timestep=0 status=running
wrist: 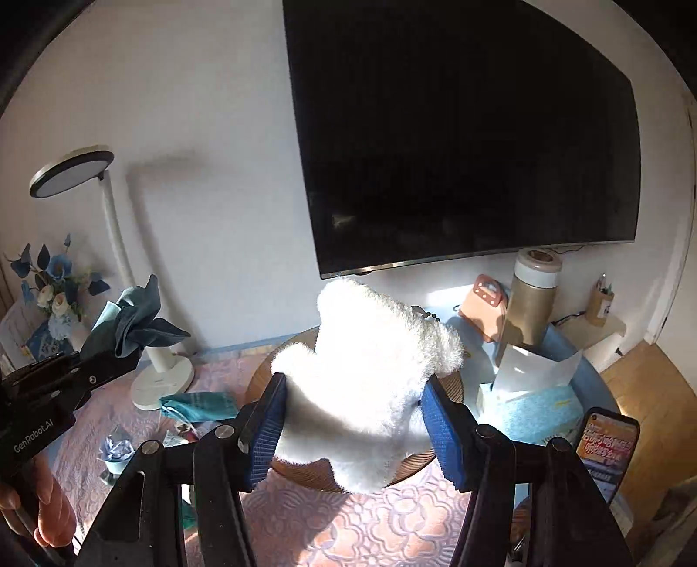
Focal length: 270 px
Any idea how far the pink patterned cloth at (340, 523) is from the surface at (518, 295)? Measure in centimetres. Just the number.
36.5
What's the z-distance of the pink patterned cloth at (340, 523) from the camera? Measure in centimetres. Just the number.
22.7
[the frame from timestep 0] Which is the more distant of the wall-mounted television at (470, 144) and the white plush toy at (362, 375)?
wall-mounted television
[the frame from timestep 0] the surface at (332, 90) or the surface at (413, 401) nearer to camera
surface at (413, 401)
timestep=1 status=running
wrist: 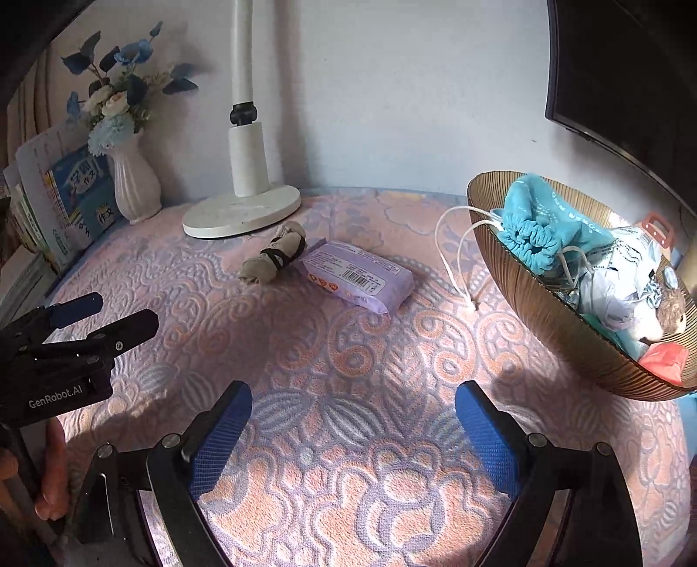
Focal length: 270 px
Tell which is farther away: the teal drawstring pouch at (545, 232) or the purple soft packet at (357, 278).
purple soft packet
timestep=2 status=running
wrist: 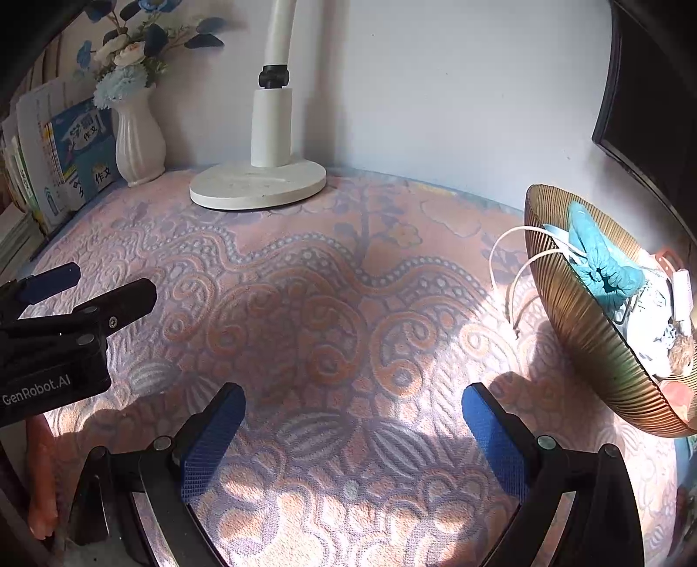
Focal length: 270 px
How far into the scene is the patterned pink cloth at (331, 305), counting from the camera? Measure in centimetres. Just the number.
16.7
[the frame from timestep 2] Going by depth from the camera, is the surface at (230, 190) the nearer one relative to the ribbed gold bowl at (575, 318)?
no
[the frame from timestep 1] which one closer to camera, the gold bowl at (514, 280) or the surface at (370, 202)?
gold bowl at (514, 280)
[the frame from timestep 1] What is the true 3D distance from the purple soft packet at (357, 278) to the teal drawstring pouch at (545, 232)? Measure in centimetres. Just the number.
12.2
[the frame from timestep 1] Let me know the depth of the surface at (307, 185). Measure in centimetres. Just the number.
39.0
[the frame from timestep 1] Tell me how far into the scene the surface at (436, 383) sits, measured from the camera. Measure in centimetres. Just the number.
14.9
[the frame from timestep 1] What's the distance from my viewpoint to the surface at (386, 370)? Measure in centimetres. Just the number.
15.7
